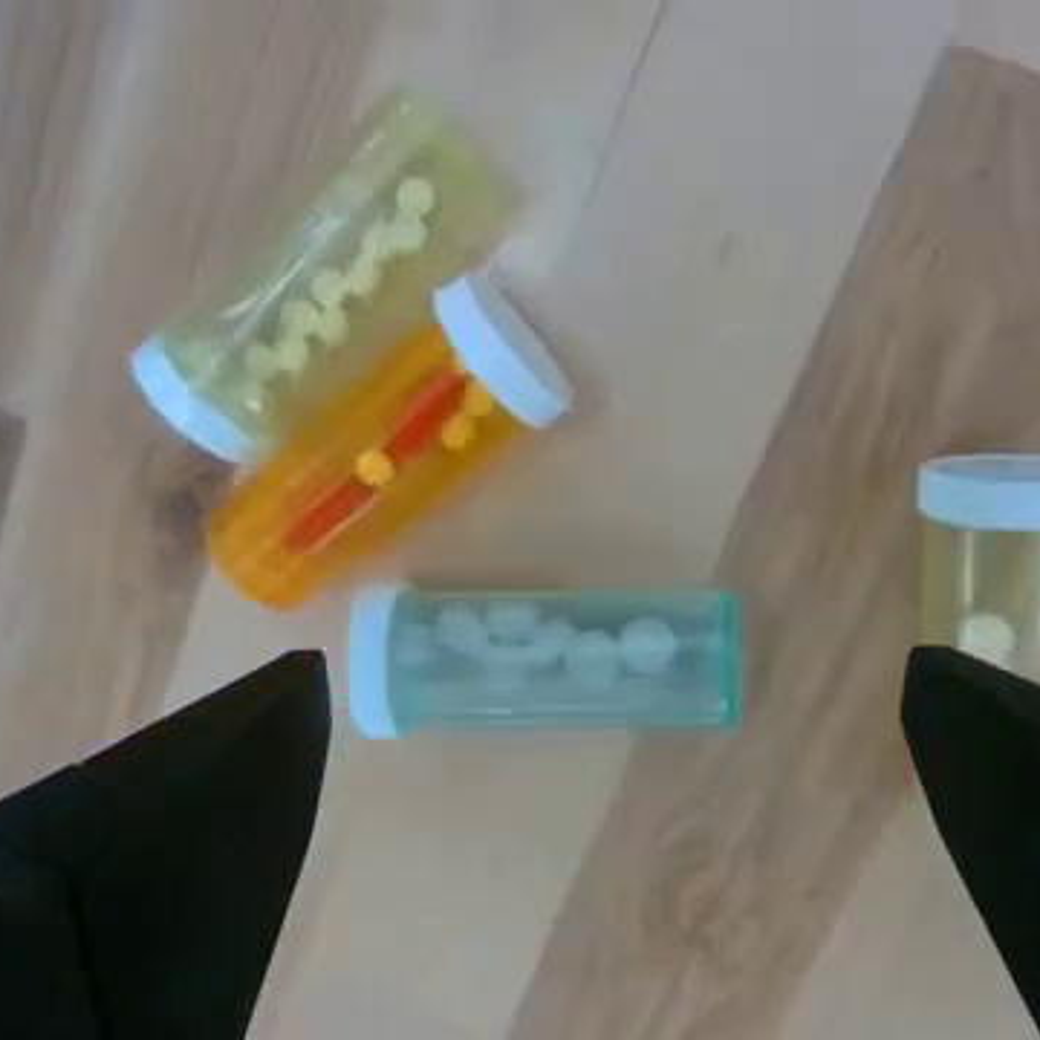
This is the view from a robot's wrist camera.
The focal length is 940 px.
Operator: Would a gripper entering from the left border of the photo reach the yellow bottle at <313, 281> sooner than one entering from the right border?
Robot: yes
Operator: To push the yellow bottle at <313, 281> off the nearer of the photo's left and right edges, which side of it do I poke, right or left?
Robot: right
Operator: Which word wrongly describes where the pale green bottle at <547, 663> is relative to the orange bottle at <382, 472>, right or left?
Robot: left
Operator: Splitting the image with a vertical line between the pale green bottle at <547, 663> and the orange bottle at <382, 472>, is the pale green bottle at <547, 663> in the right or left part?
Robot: right
